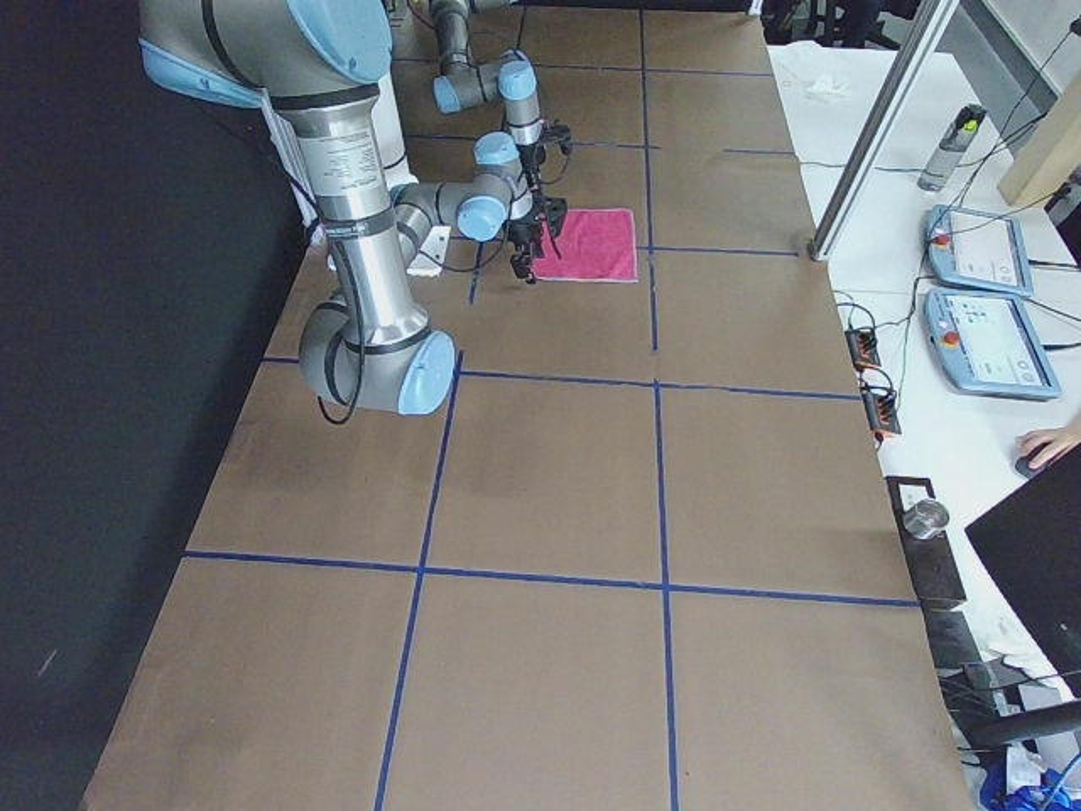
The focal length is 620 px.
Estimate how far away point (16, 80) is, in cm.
71.5
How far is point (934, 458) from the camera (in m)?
1.258
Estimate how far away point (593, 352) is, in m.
1.282
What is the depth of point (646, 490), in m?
1.100
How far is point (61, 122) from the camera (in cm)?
79.3
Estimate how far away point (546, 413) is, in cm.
119.5
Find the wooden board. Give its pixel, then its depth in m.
(1049, 152), 1.595 m
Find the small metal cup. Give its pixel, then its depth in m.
(924, 519), 1.078 m
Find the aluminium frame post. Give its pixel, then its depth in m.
(933, 26), 1.013 m
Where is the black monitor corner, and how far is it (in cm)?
(1031, 541), 87.9 cm
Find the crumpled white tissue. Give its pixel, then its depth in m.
(826, 85), 2.039 m
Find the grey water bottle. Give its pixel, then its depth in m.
(961, 130), 1.616 m
